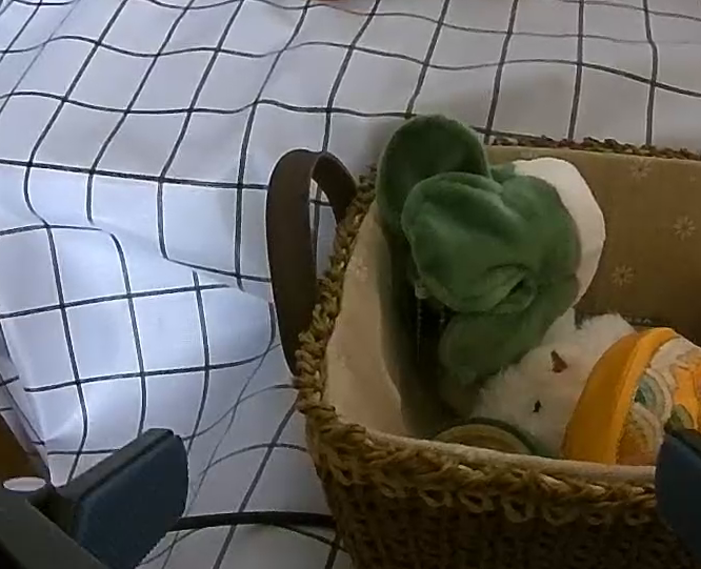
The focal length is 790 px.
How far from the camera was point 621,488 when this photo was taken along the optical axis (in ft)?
0.51

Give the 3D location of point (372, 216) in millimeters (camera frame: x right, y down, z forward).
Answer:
(7, -22, 258)

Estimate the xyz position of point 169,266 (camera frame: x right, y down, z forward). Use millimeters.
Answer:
(-79, -8, 339)

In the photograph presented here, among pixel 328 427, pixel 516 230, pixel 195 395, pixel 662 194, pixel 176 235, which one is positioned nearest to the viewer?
pixel 328 427

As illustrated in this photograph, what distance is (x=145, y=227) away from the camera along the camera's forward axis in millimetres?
328

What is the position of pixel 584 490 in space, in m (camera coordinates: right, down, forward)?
(0.049, 0.044, 0.157)

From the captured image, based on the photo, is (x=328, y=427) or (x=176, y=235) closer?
(x=328, y=427)

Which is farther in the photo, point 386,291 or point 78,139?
point 78,139

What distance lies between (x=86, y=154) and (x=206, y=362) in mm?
110

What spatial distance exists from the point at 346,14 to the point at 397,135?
0.440 feet

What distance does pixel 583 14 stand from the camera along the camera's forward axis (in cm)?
36.1

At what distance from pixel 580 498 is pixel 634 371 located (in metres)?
0.06

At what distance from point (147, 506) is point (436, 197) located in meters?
0.16

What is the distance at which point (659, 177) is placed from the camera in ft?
0.96

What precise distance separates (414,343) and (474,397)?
0.03 m

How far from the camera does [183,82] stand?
348 mm

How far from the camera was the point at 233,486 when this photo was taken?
26.2 centimetres

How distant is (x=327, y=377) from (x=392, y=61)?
0.624 ft

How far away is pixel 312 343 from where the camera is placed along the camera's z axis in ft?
0.65

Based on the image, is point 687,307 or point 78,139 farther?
point 78,139

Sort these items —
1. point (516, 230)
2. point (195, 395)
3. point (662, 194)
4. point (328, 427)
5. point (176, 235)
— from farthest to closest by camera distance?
point (195, 395) > point (176, 235) > point (662, 194) > point (516, 230) > point (328, 427)

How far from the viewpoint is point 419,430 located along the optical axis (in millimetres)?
244

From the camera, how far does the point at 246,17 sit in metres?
0.37
